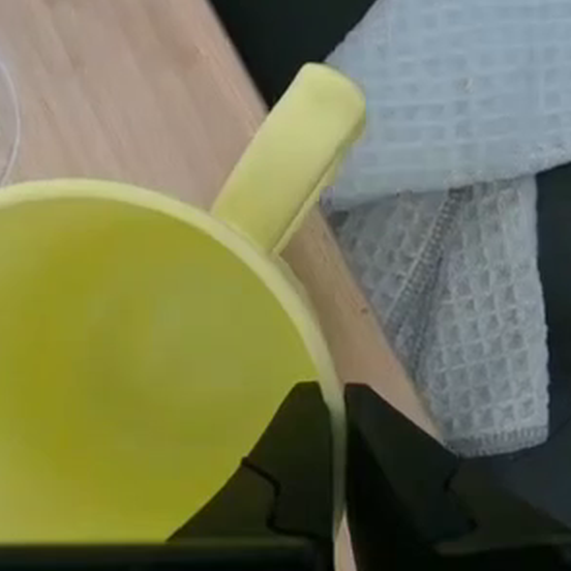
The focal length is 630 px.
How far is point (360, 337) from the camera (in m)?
0.180
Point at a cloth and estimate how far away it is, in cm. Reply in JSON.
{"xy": [537, 60], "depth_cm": 18.6}
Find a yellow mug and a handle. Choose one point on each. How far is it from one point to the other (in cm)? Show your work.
Yellow mug: pixel (76, 343), depth ≈ 13.8 cm
Handle: pixel (283, 173), depth ≈ 11.0 cm
Gap in the image plane ≈ 5.5 cm
Depth gap = 13.8 - 11.0 = 2.8 cm
Straight-line distance = √(gap in the image plane² + depth gap²) = √(5.5² + 2.8²) = 6.2 cm
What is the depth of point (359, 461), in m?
0.083
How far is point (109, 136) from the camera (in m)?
0.195
